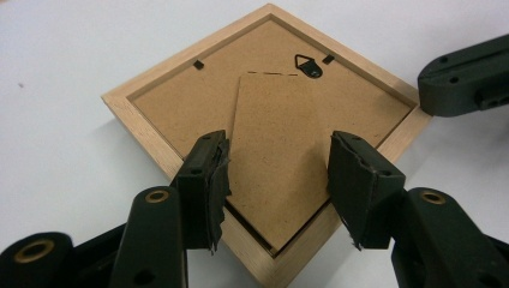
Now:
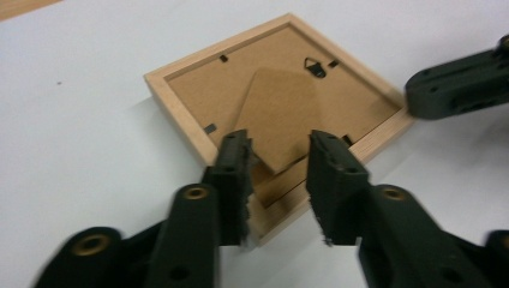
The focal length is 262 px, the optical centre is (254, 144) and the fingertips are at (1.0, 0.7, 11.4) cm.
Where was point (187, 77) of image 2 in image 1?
[156, 93]
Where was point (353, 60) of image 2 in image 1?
[350, 53]
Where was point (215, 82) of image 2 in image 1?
[191, 95]
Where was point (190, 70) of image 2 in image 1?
[159, 83]
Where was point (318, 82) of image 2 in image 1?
[314, 82]
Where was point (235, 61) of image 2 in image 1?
[213, 67]
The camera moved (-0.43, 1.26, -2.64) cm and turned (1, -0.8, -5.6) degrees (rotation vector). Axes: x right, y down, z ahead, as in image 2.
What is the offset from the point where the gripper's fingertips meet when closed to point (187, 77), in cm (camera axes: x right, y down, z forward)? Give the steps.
Match in image 1: (156, 93)
Lens distortion: small
Corrected for the turn = (156, 93) rotated by (-1, 0.8, 5.6) degrees = (166, 89)
Shift in x = 166 - 187 = -21 px
Pixels from centre = 166 - 254 = -88 px
Depth = (focal length * move right - pixels from centre * move ahead) / shift = (262 * (-0.43) - (-88) * (-2.64)) / (-21) = (-112.66 - 232.32) / (-21) = -344.98 / (-21) = 16.4 cm
Right of the camera = (x - centre x) * depth / focal length = (187 - 254) * 16.4 / 262 = -4.2 cm
Down from the camera = (y - centre y) * depth / focal length = (77 - 144) * 16.4 / 262 = -4.2 cm
From the fingertips = (right, down, depth) - fingertips = (-4.2, -4.2, 16.4) - (1.0, 0.7, 11.4) = (-5.2, -4.9, 5.0) cm
Would the fingertips close on that exact spot? no
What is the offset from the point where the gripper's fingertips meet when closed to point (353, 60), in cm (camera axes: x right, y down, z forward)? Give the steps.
Match in image 1: (350, 53)
Lens distortion: small
Corrected for the turn = (350, 53) rotated by (-1, 0.8, 5.6) degrees = (362, 68)
Shift in x = 362 - 353 = 9 px, too small to triangulate
Estimated depth ≈ 16.9 cm
Right of the camera = (x - centre x) * depth / focal length = (353 - 254) * 16.9 / 262 = 6.4 cm
Down from the camera = (y - centre y) * depth / focal length = (60 - 144) * 16.9 / 262 = -5.4 cm
From the fingertips = (right, down, depth) - fingertips = (6.4, -5.4, 16.9) - (1.0, 0.7, 11.4) = (5.4, -6.1, 5.5) cm
Would the fingertips close on that exact spot? no
